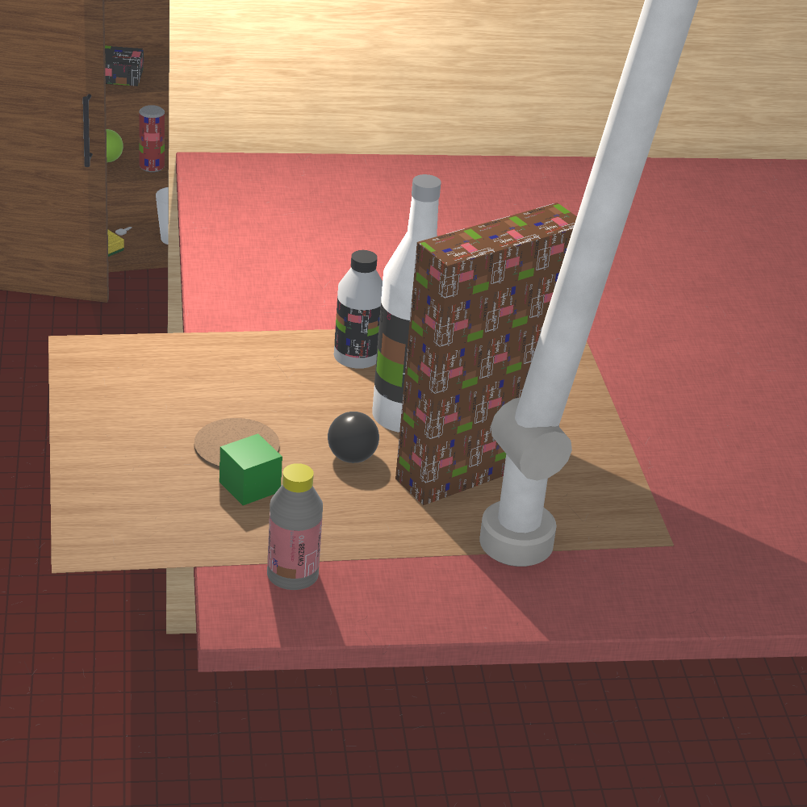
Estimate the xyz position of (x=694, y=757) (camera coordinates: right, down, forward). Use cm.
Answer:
(46.3, 56.3, 303.0)

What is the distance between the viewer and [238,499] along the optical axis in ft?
6.643

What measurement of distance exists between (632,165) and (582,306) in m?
0.151

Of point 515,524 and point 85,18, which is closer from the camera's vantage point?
point 515,524

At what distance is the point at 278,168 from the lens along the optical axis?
264.6 centimetres

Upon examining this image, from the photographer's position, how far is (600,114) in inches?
106.56

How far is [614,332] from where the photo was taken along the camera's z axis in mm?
2361

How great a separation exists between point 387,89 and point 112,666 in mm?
1075

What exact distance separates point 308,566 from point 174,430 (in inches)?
11.85

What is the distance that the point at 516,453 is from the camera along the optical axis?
1892 mm

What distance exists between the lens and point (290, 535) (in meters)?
1.876

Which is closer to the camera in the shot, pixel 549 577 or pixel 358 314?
pixel 549 577

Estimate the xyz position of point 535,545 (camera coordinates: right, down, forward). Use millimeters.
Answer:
(135, 145, 1955)

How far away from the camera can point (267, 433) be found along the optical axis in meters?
2.124

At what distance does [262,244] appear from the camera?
2.471m

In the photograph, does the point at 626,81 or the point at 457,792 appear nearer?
the point at 626,81

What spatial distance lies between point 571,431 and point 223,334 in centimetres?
43.8

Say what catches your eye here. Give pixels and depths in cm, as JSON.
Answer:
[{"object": "bottle", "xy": [358, 312], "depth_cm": 220.7}, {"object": "ball", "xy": [353, 436], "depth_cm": 206.1}]
